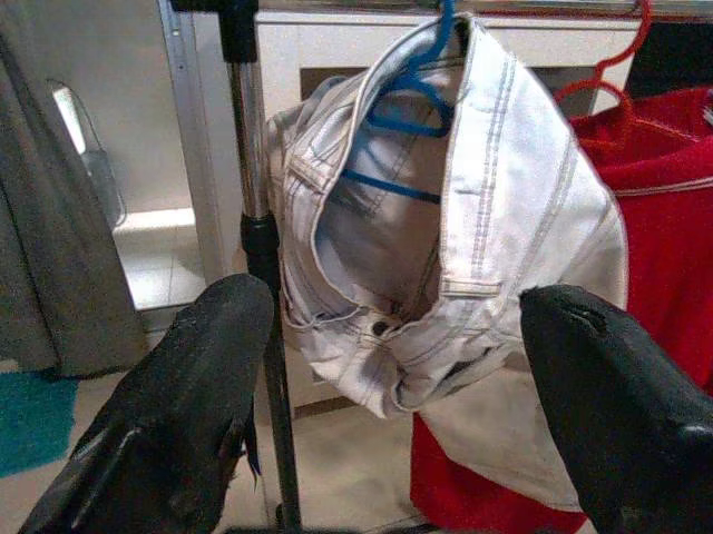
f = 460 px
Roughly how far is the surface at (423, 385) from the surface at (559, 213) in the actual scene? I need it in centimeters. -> 16.2cm
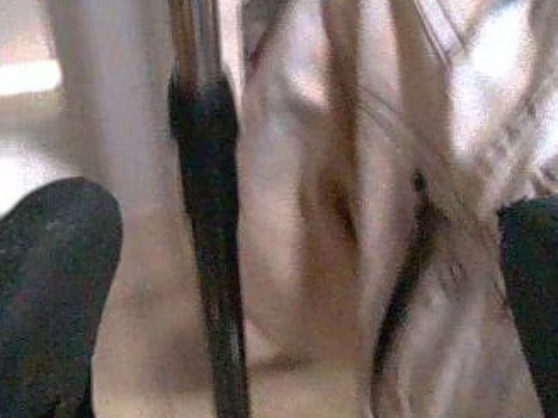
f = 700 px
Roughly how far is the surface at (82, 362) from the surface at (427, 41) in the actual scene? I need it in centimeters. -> 20.1cm
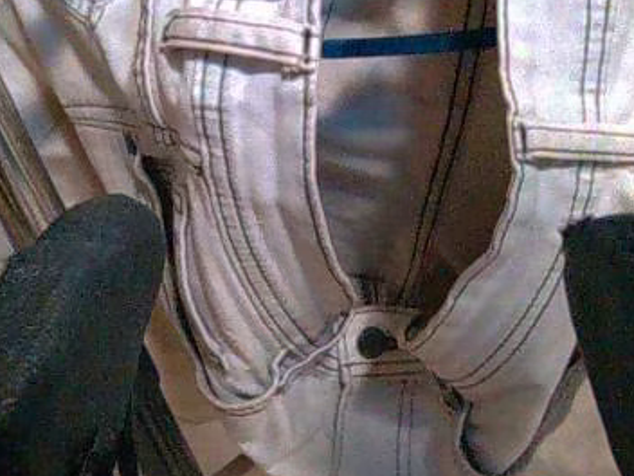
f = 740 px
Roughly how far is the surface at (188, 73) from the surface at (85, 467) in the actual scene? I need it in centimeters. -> 18.0cm
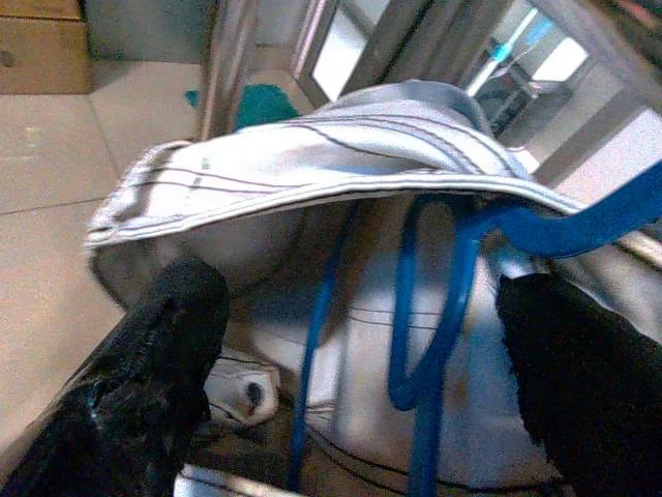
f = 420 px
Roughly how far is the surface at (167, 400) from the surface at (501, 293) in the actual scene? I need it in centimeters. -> 7.4cm
